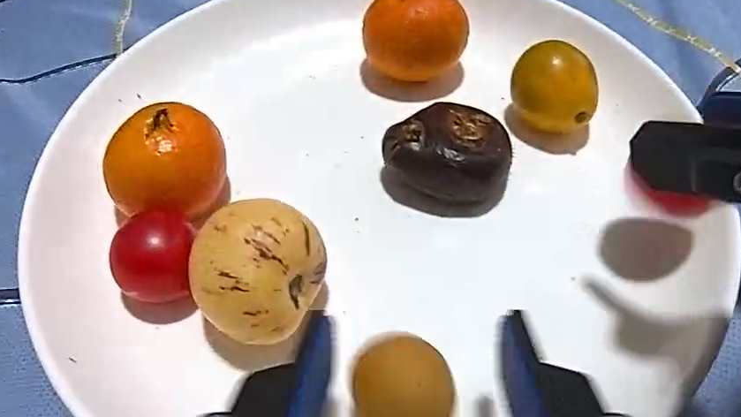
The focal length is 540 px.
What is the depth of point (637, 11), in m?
0.31
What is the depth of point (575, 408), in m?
0.08
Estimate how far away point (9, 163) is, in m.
0.22
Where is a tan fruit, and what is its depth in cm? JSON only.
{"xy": [403, 387], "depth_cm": 10.2}
